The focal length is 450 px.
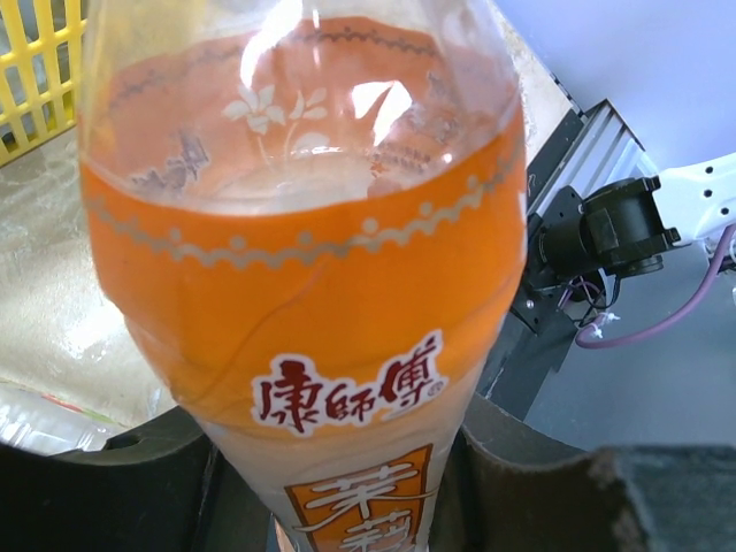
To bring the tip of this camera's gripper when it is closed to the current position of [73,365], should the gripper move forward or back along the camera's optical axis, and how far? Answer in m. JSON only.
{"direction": "forward", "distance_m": 0.146}

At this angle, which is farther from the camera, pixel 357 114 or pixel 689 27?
pixel 689 27

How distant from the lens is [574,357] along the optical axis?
19.75 inches

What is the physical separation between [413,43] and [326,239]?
0.025m

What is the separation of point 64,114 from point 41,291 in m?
0.120

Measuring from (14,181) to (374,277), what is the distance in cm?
35.9

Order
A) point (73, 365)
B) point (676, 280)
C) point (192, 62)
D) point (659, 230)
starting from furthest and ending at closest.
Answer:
point (676, 280), point (659, 230), point (73, 365), point (192, 62)

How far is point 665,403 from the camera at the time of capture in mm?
557

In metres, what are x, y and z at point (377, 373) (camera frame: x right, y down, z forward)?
(0.000, 0.011, 0.055)

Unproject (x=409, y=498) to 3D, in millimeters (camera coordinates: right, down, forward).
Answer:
(6, 37, 75)

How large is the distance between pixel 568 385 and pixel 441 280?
0.493 meters

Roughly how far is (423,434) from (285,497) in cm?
2.5

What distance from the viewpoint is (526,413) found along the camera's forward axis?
0.449m

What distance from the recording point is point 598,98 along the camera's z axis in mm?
656

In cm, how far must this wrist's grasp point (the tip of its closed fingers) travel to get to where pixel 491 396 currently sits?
32.3

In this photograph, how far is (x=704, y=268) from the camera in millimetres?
673

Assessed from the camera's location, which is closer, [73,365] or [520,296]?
[73,365]

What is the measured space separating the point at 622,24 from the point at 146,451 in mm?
713

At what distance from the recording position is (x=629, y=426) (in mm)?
518

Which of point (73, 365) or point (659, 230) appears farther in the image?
point (659, 230)

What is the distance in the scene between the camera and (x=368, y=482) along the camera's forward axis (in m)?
0.070

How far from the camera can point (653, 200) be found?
0.380m

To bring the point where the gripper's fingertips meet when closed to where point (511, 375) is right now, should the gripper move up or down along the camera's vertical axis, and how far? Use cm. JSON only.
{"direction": "down", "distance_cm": 7.3}

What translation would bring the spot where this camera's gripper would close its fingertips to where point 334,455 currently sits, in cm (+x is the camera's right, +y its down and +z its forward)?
(0.2, 0.0, -8.5)

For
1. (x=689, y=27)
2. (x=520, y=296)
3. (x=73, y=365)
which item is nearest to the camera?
(x=73, y=365)

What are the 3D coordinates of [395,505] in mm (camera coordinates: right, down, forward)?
(3, 40, 79)

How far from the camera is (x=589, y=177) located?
1.951ft
